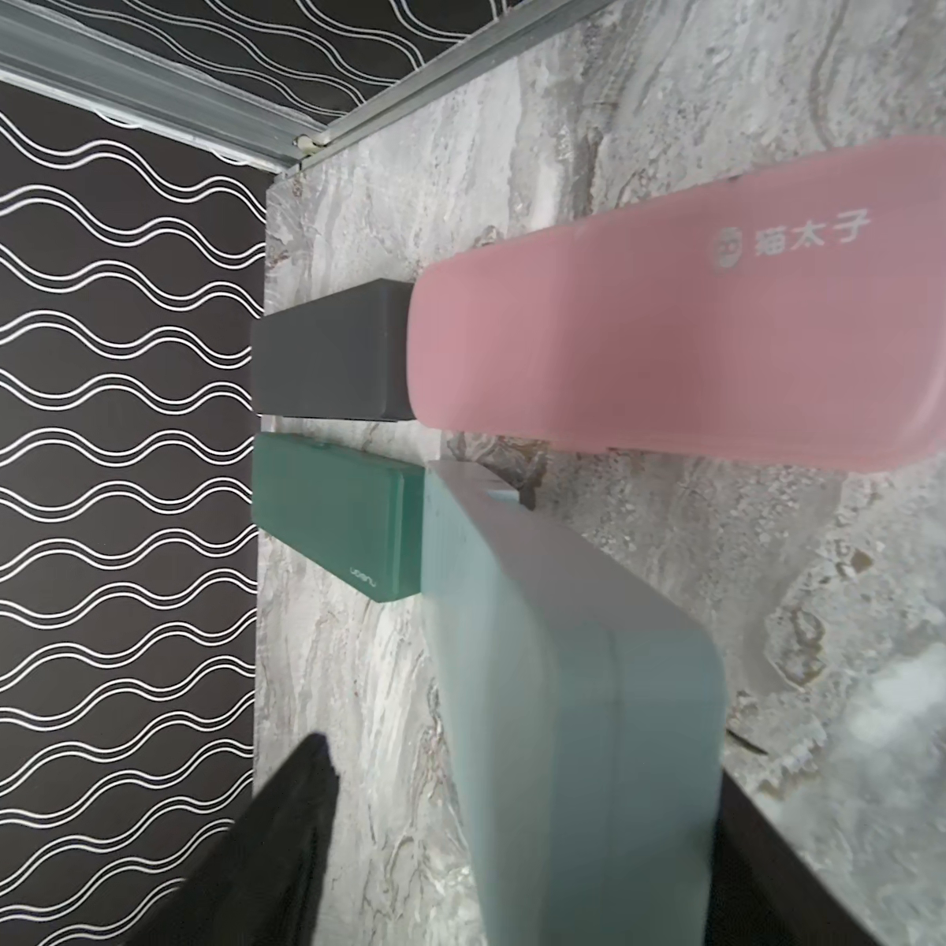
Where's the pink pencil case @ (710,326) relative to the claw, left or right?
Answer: right
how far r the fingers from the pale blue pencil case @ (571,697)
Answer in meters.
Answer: 0.041
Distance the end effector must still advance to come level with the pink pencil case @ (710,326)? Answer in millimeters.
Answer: 93
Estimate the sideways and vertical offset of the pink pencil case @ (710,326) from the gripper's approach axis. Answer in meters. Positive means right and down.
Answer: [0.059, -0.052]
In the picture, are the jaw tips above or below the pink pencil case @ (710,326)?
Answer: below
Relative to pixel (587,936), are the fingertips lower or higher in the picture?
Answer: higher
